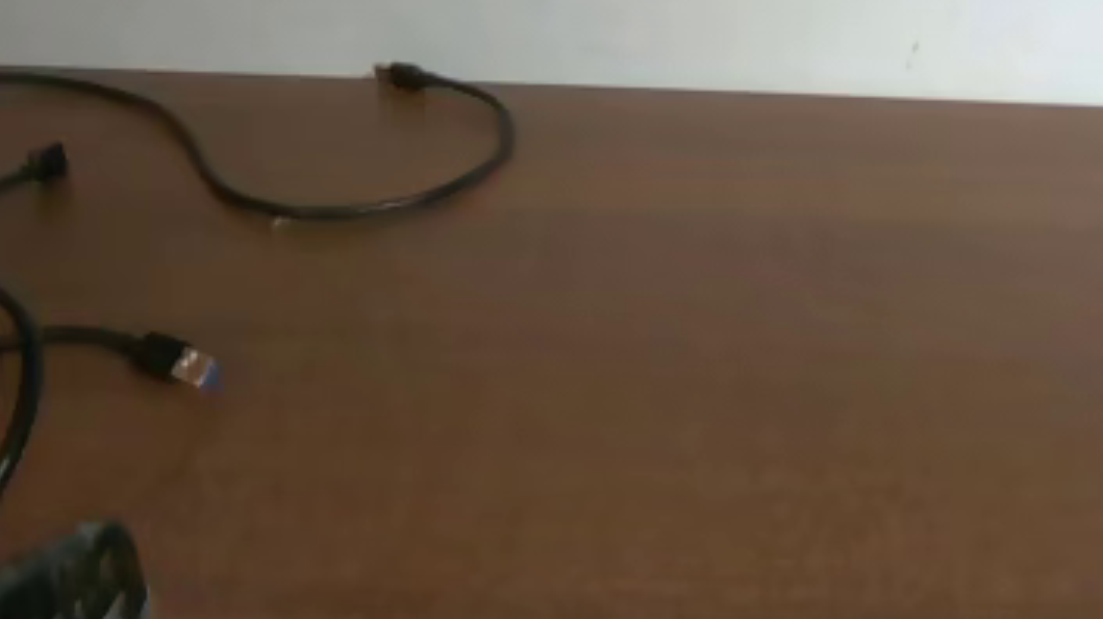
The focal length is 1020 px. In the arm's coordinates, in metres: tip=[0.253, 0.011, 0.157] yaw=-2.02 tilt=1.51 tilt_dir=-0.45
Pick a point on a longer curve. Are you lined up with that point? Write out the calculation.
Longer curve: at (326, 207)
Spot straight below the gripper: below the picture
Offset right in the picture ≈ -0.154 m
Offset up in the picture ≈ 0.360 m
Picture right, in the arm's axes = (cos(yaw), sin(yaw)) = (cos(-2.02), sin(-2.02)) = (-0.434, -0.901)
Picture up, in the arm's axes = (-sin(yaw), cos(yaw)) = (0.901, -0.434)
Move = offset right × picture right + offset up × picture up = -0.154 × (-0.434, -0.901) + 0.360 × (0.901, -0.434) = (0.391, -0.017) m
Target = tip + move = (0.253, 0.011) + (0.391, -0.017) = (0.644, -0.006) m
Length of the move = √(0.391² + (-0.017)²) = 0.391 m
Lined up (within 0.02 m)? 0.391 ≥ 0.02, so no
